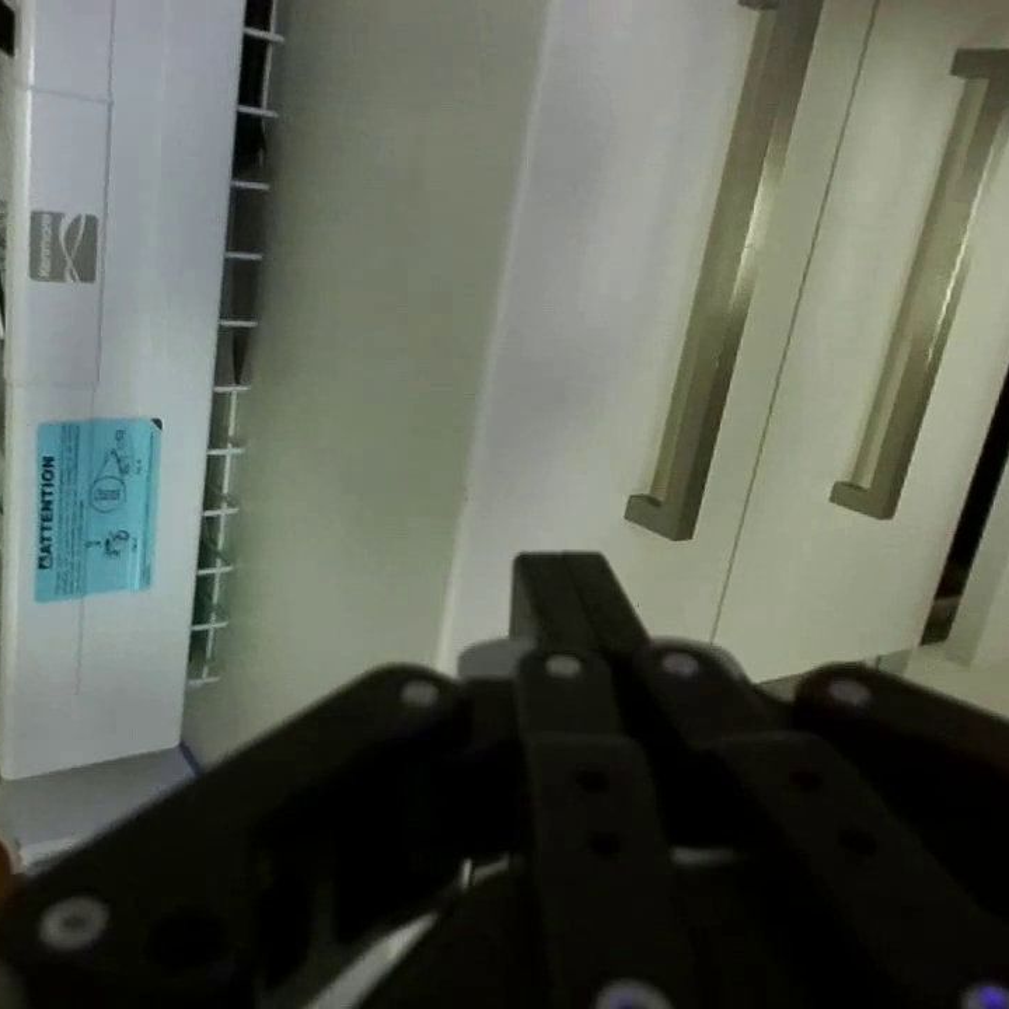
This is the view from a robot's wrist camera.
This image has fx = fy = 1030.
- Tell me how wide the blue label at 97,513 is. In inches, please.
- Approximately 2.4 inches.
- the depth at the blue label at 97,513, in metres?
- Roughly 0.524 metres from the viewpoint.
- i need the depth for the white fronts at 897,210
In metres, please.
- Its depth is about 0.514 metres.
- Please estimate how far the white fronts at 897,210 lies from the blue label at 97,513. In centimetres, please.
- Close to 43.0 centimetres.
